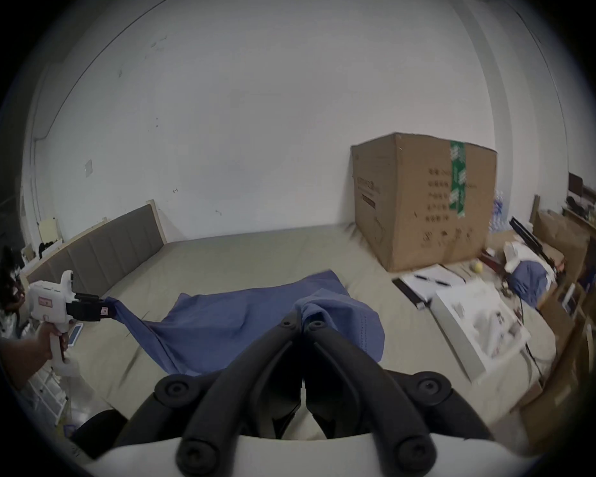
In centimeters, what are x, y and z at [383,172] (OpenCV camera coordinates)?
(31.1, -24.1, 59.1)

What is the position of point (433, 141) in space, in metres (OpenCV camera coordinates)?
(0.434, -0.313, 0.424)

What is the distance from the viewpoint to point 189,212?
1211 mm

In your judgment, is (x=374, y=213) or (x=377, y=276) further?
(x=374, y=213)

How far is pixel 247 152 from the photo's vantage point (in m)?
1.038

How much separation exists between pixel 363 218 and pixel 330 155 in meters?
0.432

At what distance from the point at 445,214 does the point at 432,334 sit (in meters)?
0.421

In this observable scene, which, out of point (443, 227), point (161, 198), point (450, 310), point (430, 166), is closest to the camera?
point (450, 310)

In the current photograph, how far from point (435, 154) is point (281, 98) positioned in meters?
0.912

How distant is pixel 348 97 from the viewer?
864mm

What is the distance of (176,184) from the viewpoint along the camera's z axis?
112.9 cm

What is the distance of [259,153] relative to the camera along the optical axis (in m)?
1.038

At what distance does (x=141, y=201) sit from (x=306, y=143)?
1.440m

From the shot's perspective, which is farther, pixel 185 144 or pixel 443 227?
pixel 185 144

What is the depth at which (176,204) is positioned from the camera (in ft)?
3.904

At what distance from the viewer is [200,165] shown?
3.521 ft

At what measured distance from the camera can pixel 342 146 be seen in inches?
39.26

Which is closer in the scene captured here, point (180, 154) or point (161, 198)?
point (180, 154)

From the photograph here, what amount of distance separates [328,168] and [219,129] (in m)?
0.754

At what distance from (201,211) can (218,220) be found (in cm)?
15.2

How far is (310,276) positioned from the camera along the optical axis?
0.645 meters

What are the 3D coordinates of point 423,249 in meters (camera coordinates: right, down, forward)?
(0.471, 0.042, 0.578)

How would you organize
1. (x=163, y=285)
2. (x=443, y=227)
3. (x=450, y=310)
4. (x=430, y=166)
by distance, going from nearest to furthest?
(x=450, y=310), (x=430, y=166), (x=443, y=227), (x=163, y=285)
